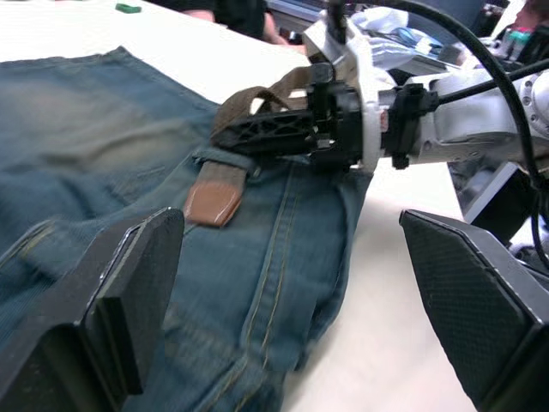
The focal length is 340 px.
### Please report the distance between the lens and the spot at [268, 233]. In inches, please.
7.6 inches

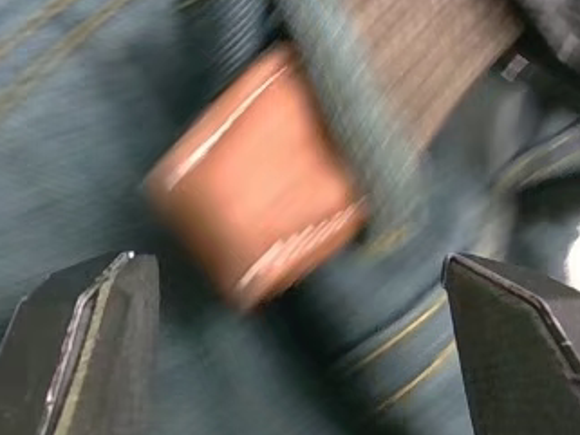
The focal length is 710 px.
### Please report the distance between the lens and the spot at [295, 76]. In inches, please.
4.8 inches

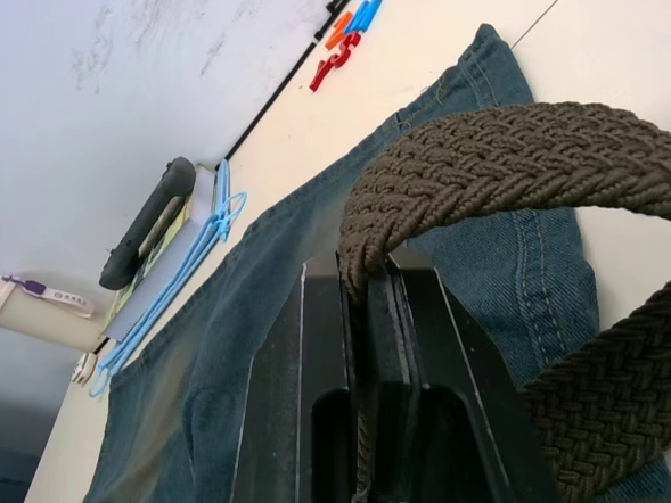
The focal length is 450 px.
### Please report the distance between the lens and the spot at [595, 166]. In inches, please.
2.6 inches

